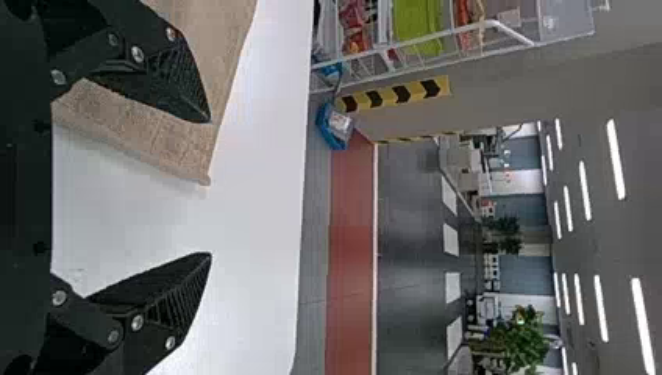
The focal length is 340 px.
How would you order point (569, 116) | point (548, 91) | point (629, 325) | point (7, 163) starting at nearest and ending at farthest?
point (7, 163)
point (548, 91)
point (569, 116)
point (629, 325)

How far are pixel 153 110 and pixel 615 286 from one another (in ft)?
24.64

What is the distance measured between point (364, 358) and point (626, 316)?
200.36 inches

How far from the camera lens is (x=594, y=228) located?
668.5 centimetres

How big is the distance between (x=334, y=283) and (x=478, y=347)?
21.572 ft

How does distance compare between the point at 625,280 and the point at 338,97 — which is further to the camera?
the point at 625,280

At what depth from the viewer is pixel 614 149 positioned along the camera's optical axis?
5.25 metres

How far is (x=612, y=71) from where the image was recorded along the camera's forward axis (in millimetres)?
1882

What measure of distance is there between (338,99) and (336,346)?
5.725ft

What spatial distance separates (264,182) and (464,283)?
876.8 centimetres

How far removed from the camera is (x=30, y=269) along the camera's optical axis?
0.10 meters

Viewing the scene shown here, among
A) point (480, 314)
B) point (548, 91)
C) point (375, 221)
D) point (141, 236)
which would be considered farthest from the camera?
point (480, 314)

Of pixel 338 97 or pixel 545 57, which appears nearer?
pixel 545 57

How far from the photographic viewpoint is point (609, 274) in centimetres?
595.4

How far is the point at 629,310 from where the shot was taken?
518.5cm

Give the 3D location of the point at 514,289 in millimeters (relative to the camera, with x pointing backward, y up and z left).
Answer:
(-11333, -3488, -5998)

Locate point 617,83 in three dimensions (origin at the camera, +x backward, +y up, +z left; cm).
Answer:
(-200.4, 61.2, -167.8)

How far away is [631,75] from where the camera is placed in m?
1.92

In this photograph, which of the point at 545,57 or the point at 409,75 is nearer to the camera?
the point at 545,57

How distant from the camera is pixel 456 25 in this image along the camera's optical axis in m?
1.45

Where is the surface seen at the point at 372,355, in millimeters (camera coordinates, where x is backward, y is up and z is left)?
(-2886, -1447, -309)

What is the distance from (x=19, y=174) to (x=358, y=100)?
2.38 meters

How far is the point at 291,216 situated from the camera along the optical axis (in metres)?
0.45
